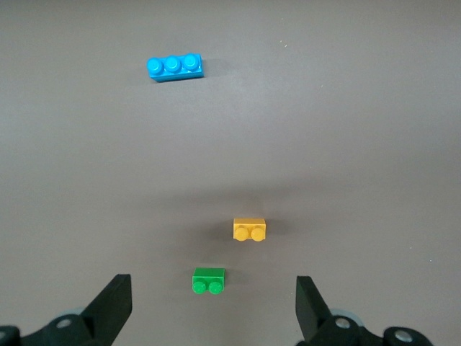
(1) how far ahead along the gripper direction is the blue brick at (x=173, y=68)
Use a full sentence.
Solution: In the pointing direction, the distance still to close between the jaws and the blue brick at (x=173, y=68) is 348 mm.
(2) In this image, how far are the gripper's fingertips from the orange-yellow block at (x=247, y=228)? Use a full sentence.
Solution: From the fingertips, the distance to the orange-yellow block at (x=247, y=228) comes to 382 mm.
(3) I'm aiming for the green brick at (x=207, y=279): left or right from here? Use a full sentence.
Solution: With respect to the fingers, the green brick at (x=207, y=279) is located on the left.
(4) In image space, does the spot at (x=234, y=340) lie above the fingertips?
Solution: No.
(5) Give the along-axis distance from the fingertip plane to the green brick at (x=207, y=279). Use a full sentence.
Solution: Depth-wise, along the approach, the green brick at (x=207, y=279) lies in front of the fingers by 384 mm.
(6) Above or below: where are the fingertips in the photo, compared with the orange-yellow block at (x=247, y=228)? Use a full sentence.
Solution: In the photo, the fingertips are below the orange-yellow block at (x=247, y=228).
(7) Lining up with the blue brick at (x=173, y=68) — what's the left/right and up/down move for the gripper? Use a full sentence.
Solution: Depth aside, aligning with the blue brick at (x=173, y=68) needs a move of 94 mm left and 223 mm up.
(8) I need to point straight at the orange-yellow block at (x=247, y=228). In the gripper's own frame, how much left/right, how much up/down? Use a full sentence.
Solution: To center the orange-yellow block at (x=247, y=228) on the tool axis, the gripper moves 38 mm right and 73 mm down.
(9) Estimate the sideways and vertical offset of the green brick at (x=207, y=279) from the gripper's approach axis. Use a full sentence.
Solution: The alignment correction needed for the green brick at (x=207, y=279) in the gripper's frame is 42 mm left and 180 mm down.
